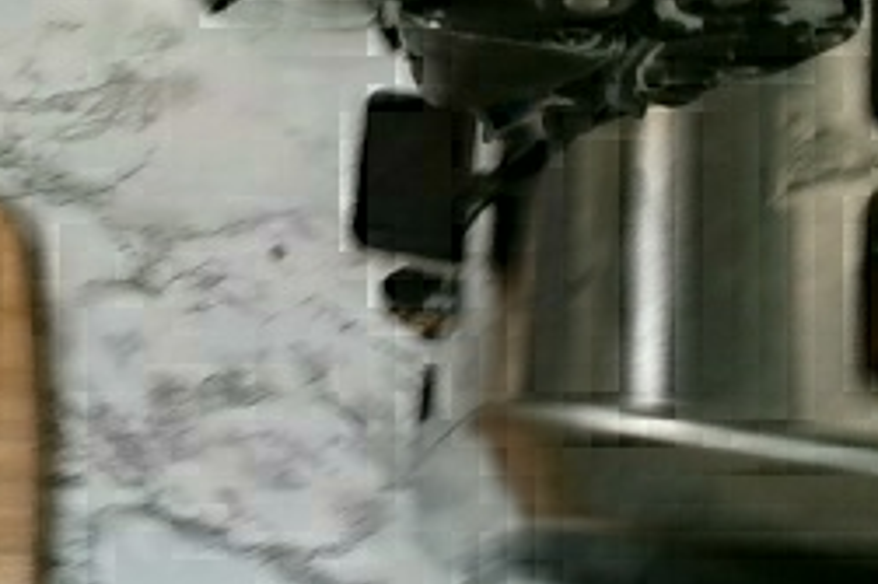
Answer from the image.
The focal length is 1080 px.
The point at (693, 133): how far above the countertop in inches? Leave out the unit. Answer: 7
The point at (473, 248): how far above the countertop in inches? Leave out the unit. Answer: 6
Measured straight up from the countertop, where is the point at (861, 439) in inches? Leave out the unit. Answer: 7
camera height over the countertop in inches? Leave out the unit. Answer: 15
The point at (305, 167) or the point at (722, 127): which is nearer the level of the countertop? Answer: point at (305, 167)
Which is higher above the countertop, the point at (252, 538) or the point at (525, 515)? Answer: point at (525, 515)
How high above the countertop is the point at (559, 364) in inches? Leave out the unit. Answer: 7
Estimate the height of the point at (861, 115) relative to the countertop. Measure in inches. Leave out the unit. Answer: 7
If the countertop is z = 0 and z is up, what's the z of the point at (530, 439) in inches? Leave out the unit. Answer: 6
